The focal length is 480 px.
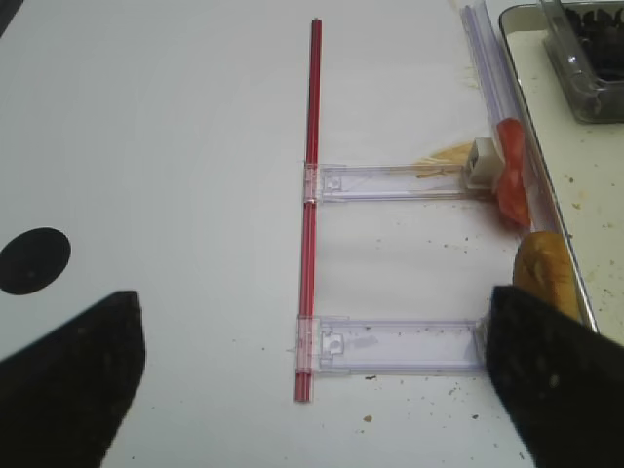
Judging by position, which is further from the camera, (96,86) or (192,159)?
(96,86)

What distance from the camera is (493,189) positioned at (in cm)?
35.1

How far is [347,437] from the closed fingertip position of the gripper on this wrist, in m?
0.191

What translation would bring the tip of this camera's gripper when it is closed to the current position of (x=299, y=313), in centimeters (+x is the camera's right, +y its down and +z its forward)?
(-1.0, 4.0, 19.9)

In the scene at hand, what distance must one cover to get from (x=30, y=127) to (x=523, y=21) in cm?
45.5

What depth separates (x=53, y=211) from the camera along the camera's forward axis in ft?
1.220

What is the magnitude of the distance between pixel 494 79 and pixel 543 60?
0.052 meters

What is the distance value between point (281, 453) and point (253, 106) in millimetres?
275

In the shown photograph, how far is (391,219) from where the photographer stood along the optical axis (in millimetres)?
357

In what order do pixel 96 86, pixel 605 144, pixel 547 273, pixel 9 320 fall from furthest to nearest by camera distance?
1. pixel 96 86
2. pixel 605 144
3. pixel 9 320
4. pixel 547 273

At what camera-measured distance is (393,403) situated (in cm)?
29.0

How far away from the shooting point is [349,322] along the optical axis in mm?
316

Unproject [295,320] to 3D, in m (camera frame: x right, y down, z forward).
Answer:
(-0.011, 0.072, 0.317)

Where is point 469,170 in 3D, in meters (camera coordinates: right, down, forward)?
(0.115, -0.031, 0.354)

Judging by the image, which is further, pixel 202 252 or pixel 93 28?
pixel 93 28

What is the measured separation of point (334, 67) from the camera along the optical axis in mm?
445

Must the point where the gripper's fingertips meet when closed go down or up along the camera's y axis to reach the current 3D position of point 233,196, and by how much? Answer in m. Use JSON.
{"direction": "up", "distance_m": 0.040}

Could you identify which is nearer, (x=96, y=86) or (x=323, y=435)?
(x=323, y=435)

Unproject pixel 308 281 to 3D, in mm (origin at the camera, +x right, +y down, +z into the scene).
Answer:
(-3, 48, 331)

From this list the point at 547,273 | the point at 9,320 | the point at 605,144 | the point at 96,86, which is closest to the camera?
the point at 547,273

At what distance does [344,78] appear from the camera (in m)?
0.437

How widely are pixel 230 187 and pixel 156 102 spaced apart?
0.121 meters

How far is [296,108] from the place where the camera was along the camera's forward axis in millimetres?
419

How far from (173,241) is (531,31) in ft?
1.246

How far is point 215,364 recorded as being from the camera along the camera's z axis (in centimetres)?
30.5

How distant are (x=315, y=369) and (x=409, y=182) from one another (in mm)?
160

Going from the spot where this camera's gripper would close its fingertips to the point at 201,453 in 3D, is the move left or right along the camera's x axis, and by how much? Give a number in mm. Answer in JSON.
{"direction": "left", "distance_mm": 66}
